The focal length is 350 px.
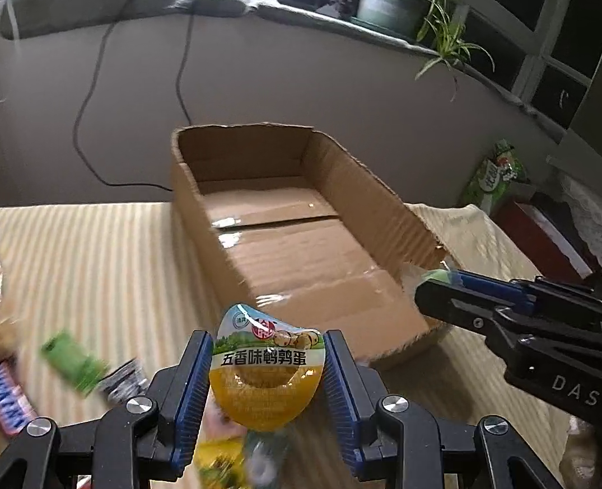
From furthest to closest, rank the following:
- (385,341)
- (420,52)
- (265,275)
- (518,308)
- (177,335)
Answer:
1. (420,52)
2. (265,275)
3. (385,341)
4. (177,335)
5. (518,308)

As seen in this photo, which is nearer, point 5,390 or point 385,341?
point 5,390

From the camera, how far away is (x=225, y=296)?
0.712 ft

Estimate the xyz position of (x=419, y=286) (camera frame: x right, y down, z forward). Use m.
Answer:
(0.060, 0.021, 0.167)

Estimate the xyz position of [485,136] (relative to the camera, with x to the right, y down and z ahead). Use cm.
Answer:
(50.7, -29.1, 81.1)

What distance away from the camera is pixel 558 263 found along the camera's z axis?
2.304 ft

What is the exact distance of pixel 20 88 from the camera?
38.2 centimetres

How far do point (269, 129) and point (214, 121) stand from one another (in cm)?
27.3

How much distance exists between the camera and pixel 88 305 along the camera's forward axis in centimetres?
20.3

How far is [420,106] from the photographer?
2.272ft

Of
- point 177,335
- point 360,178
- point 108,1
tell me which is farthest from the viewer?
point 108,1

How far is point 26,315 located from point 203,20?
0.486m

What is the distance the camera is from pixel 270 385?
0.100 m

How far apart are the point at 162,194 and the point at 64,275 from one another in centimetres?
43.8

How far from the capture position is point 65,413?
145 millimetres

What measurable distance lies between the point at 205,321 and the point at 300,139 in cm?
23.7

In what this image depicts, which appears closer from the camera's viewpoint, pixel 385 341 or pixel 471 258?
pixel 385 341

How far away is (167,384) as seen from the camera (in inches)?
3.22

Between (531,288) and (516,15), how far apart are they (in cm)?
198.8

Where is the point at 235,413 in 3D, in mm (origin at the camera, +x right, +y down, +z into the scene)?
(-20, 54, 98)

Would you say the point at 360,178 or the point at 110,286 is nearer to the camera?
the point at 110,286

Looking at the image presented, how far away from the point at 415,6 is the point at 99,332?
752mm

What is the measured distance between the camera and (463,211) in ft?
1.539
